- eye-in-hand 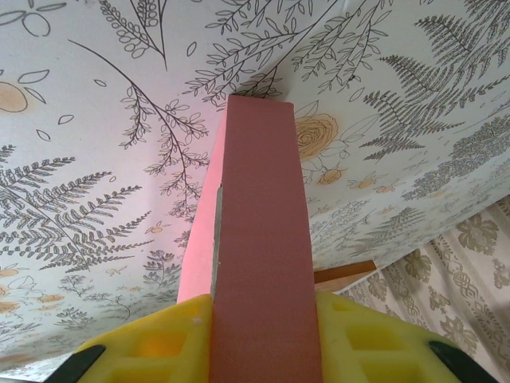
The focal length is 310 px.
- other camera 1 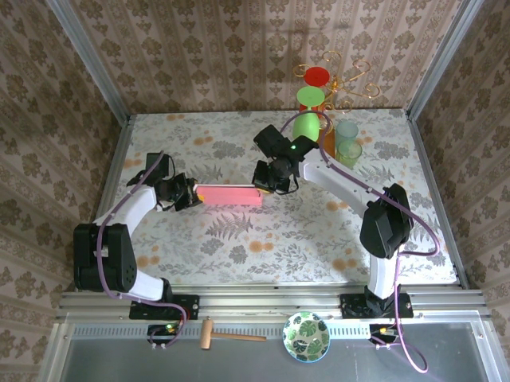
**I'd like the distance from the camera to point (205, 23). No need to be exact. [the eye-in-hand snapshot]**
100 mm.

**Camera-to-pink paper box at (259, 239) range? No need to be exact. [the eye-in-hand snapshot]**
89 mm.

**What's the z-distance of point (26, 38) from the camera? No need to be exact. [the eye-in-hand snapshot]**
88 mm.

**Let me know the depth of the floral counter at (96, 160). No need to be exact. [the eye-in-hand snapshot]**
139 mm.

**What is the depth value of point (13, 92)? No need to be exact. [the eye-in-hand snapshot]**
101 mm.

